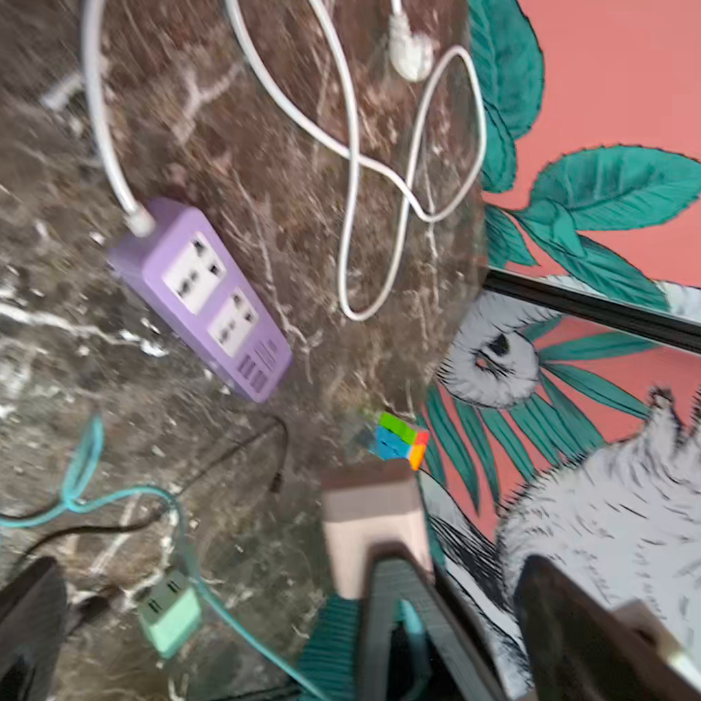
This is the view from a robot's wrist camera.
the purple power strip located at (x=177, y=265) depth along approach from the gripper tips: 17.5 centimetres
the purple power strip horizontal side vs hand: left
